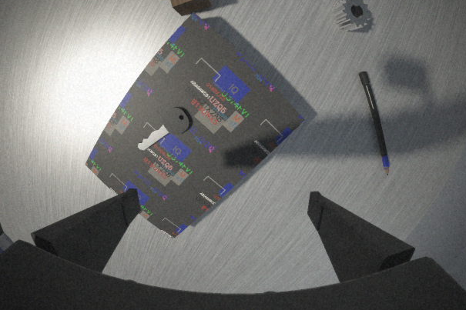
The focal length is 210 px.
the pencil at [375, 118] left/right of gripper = right
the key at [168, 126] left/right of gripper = left
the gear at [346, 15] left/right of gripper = right
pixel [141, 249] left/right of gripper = left
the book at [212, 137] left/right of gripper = left
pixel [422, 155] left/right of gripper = right
